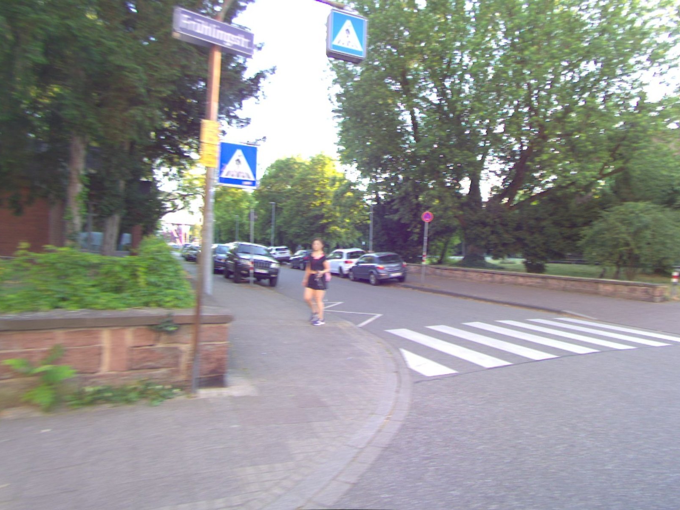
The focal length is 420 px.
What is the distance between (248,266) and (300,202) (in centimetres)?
3044

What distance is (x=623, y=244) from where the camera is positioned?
14.2 m

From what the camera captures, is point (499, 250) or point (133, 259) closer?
point (133, 259)

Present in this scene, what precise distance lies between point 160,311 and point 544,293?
13.4m

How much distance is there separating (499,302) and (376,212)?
66.0 ft

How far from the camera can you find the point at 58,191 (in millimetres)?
10595

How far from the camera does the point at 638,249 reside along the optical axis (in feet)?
45.0

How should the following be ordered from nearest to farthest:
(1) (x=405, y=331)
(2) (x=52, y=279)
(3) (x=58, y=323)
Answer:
1. (3) (x=58, y=323)
2. (2) (x=52, y=279)
3. (1) (x=405, y=331)

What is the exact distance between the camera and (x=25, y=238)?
47.6ft

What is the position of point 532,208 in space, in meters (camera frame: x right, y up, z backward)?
(8.69, 2.03, -18.66)

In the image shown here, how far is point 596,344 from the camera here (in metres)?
7.29

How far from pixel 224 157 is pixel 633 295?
12774 mm

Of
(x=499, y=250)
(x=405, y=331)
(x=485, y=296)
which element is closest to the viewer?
(x=405, y=331)

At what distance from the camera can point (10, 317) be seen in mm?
3604

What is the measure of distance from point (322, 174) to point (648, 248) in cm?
3416

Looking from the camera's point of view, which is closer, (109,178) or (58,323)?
(58,323)

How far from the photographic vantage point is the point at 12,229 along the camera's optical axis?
1436cm

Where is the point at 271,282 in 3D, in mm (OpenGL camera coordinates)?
(-2888, -1120, -17818)

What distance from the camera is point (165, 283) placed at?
461 cm

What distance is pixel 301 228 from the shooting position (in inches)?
1738

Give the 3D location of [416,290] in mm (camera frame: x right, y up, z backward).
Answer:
(3024, -1370, -16455)

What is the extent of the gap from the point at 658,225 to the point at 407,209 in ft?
65.8

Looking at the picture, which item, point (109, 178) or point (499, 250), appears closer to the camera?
point (109, 178)
